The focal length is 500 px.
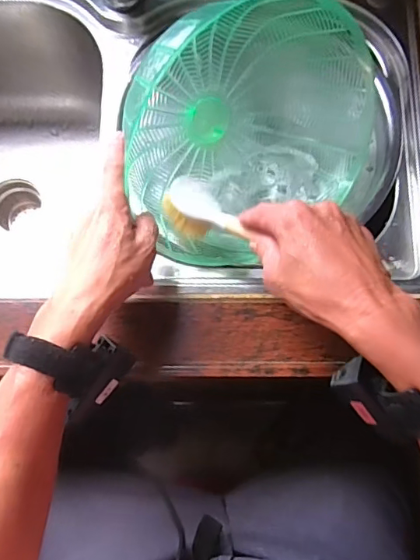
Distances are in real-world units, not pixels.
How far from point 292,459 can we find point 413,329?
79.9 centimetres

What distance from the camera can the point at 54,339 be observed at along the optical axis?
13.91 inches

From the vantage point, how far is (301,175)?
584 mm

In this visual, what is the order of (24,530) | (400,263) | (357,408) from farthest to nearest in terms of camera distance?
(400,263) > (357,408) > (24,530)

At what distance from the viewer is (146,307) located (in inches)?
19.40

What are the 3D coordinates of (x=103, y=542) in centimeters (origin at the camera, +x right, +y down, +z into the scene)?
(-12.1, 30.2, 55.2)

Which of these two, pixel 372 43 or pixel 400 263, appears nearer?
pixel 400 263

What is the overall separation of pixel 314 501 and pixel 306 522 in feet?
0.092

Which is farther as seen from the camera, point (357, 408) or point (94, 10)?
point (94, 10)

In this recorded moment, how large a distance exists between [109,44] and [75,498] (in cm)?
54.8

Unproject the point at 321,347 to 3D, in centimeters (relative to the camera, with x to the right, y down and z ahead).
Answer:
(10.7, 6.6, 46.0)

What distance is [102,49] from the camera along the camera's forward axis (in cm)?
62.2

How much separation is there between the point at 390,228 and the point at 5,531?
1.469ft

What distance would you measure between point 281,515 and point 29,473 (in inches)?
12.58

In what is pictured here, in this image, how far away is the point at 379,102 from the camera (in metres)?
0.591

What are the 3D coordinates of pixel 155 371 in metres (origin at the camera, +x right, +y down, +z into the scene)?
(-0.050, 0.089, 0.472)

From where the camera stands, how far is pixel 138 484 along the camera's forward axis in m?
0.604

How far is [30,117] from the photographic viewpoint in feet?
2.625

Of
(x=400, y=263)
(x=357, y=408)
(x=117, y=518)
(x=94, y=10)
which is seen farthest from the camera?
(x=94, y=10)

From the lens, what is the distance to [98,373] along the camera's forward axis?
408 millimetres

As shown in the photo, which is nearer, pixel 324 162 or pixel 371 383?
pixel 371 383

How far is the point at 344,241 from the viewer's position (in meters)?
0.345

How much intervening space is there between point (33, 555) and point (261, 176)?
1.444 ft
